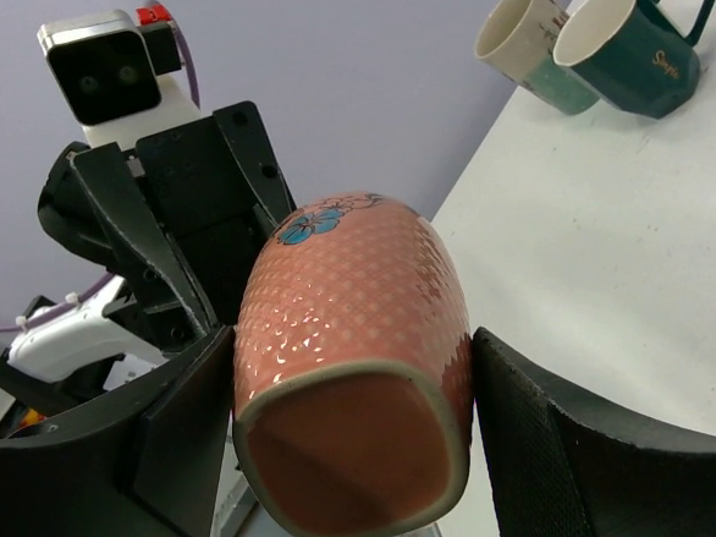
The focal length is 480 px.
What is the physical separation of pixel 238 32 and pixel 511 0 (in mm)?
357

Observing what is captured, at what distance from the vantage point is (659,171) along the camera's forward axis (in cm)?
42.8

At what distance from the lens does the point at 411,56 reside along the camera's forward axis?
710 millimetres

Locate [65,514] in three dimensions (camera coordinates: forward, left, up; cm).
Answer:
(6.2, 3.8, -3.2)

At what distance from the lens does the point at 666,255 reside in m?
0.387

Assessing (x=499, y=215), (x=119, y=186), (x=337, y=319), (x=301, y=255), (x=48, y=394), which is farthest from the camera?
(x=499, y=215)

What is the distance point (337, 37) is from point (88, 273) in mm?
519

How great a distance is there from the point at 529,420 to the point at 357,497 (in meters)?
0.045

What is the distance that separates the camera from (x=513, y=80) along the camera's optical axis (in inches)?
21.47

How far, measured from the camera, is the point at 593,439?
68 millimetres

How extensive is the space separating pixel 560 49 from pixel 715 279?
0.245 m

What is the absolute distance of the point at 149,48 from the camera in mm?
221

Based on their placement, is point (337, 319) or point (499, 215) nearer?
point (337, 319)

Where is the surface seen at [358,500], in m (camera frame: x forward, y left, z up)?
(0.111, 0.000, -0.054)

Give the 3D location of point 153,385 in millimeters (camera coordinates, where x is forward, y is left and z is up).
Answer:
(95, 41, -23)

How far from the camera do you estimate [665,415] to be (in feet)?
1.101

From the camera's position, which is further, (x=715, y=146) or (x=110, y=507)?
(x=715, y=146)

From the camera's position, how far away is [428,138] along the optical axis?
0.765 m

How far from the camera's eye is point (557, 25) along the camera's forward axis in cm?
49.4

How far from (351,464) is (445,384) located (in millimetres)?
28

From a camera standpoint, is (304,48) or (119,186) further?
(304,48)

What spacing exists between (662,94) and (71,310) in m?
0.555

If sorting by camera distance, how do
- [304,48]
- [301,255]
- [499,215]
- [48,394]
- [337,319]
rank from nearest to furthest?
[337,319] → [301,255] → [48,394] → [499,215] → [304,48]
